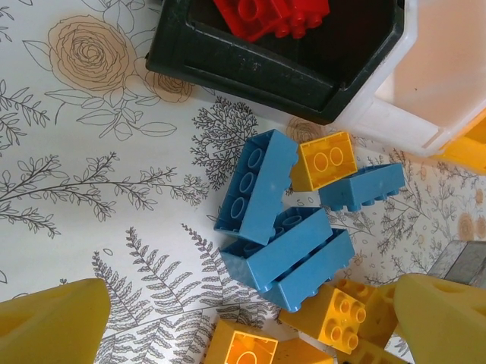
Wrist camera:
Laterally, the orange-yellow brick seen at (329, 316) lies away from the gripper tips by 4.8 centimetres to the right.
From the fingertips, the distance to the blue brick seen at (252, 204) comes to 6.8 centimetres.
Looking down the gripper's axis, the fingertips are behind the orange-yellow brick seen at (329, 316) by 5.2 centimetres.
In the eye-in-hand camera, the up/down gap between the gripper's aim and the orange-yellow brick seen at (329, 316) is 7.5 centimetres down.
